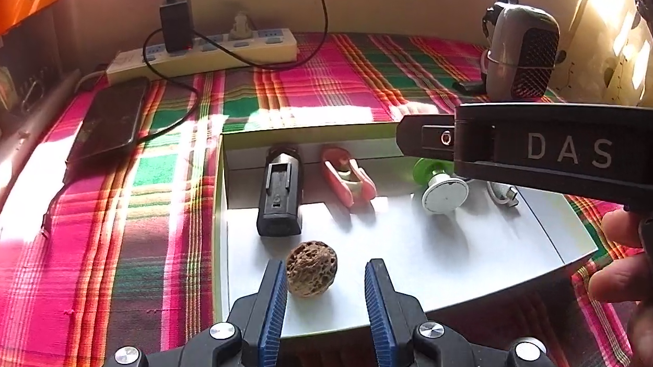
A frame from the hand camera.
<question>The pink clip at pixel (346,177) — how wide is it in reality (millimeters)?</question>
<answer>24 millimeters.</answer>
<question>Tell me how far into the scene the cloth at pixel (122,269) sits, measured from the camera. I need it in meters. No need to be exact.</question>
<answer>0.17 meters.</answer>
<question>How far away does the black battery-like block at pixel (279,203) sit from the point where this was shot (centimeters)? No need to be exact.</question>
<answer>19 centimeters.</answer>
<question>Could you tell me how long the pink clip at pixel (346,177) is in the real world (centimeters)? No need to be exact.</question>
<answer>5 centimeters.</answer>
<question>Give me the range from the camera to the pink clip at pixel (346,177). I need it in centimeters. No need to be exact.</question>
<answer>23 centimeters.</answer>
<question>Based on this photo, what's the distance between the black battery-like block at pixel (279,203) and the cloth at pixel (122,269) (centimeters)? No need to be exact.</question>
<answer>11 centimeters.</answer>
